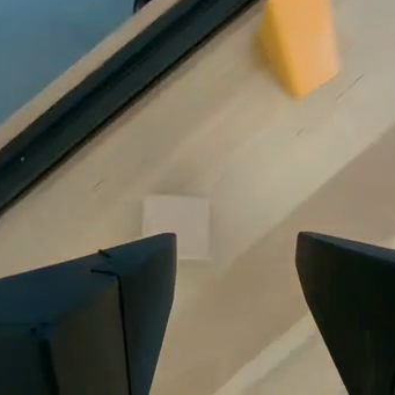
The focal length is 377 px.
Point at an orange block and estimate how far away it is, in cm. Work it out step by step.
Pixel: (300, 36)
Edge pixels: (258, 45), (334, 32)
Span in the image = sqrt((334 - 258)^2 + (45 - 32)^2) = 77 px
True span: about 4.2 cm
Depth = focal length * true span / span in the image = 377 * 4.2 / 77 = 20.6 cm
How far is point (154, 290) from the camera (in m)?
0.084
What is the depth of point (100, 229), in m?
0.217
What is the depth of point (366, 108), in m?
0.215
